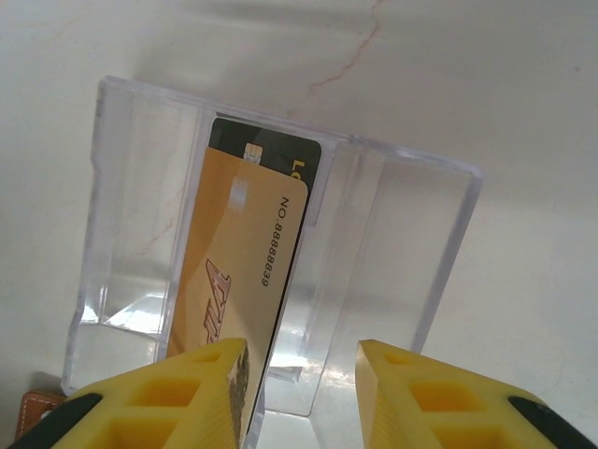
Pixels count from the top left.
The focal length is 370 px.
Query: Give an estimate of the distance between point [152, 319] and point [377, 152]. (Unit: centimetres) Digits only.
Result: 12.1
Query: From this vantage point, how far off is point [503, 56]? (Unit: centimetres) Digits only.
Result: 13.2
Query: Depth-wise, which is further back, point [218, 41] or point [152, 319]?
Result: point [152, 319]
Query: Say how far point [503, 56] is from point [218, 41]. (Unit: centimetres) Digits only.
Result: 10.5
